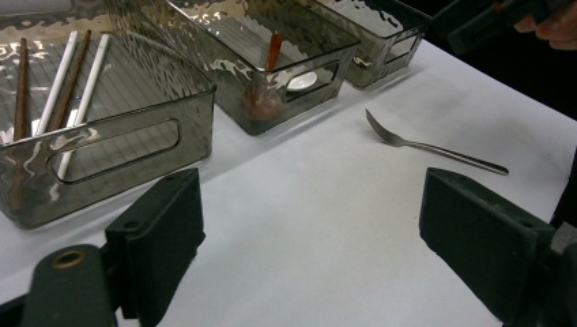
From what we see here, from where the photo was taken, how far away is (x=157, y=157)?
232mm

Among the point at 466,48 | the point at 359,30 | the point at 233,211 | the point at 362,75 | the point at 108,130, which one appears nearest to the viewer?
the point at 108,130

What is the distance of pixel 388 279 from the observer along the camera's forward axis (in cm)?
23.3

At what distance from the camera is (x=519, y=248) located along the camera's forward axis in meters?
0.064

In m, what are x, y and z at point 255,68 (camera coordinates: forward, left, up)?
(0.254, 0.029, 0.082)

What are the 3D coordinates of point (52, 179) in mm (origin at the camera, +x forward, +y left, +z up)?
(186, 150, -10)

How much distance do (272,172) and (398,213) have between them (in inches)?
4.91

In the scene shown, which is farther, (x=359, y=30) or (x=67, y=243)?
(x=359, y=30)

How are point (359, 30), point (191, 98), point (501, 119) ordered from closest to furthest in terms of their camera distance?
point (191, 98)
point (359, 30)
point (501, 119)

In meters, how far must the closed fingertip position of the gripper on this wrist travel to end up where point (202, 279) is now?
0.137

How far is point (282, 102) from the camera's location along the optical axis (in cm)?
30.1

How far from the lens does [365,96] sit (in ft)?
1.320

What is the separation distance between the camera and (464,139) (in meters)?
0.382

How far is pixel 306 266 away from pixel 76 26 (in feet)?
1.284

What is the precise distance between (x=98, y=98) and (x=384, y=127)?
318 millimetres

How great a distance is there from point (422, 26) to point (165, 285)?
47.7 cm

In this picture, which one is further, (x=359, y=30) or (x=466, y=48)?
(x=359, y=30)

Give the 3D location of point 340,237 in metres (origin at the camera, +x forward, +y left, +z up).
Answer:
(0.249, -0.044, -0.062)

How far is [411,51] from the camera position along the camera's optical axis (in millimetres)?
452

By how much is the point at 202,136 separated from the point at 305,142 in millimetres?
114

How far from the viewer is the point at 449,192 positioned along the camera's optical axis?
85 millimetres

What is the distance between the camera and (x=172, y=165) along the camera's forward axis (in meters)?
0.251

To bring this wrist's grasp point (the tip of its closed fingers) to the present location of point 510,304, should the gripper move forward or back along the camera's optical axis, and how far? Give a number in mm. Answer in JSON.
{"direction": "back", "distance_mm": 46}

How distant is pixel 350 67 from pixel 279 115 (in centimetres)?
15.2

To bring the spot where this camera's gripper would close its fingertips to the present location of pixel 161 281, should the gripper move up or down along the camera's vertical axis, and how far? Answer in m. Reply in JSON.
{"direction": "down", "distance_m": 0.020}

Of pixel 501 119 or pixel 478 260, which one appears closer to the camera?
pixel 478 260

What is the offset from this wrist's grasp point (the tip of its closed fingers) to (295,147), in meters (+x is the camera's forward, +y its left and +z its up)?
(0.196, 0.002, 0.024)
